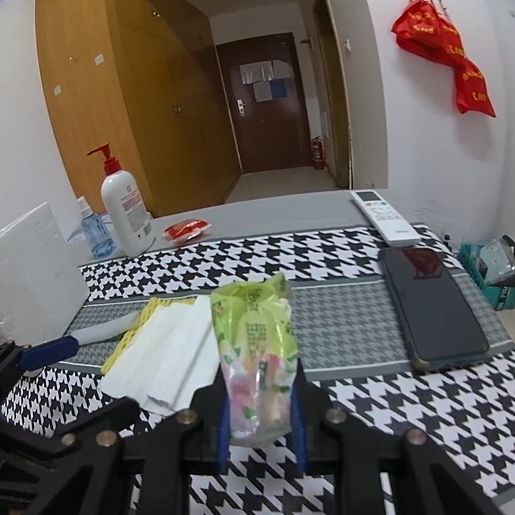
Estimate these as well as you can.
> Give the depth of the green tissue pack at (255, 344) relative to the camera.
4.3 inches
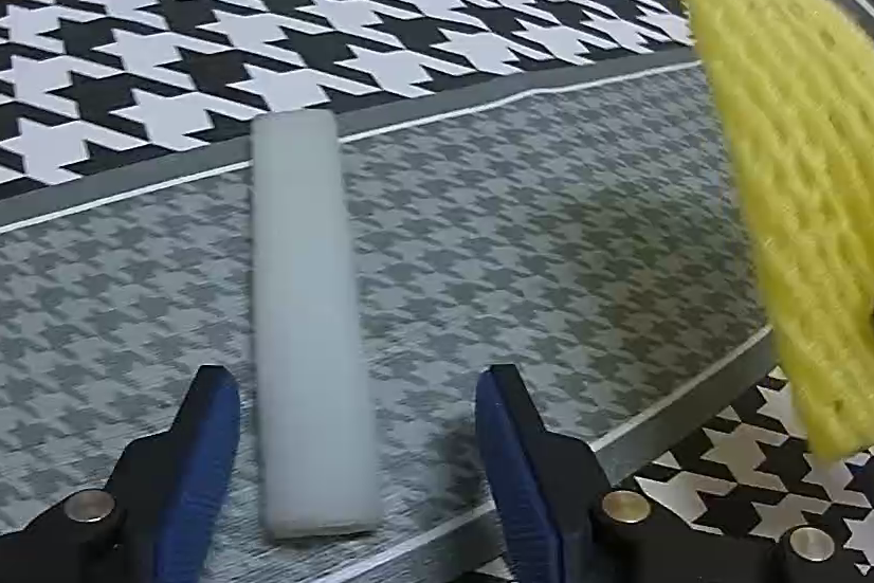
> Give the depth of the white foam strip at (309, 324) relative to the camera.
5.4 inches
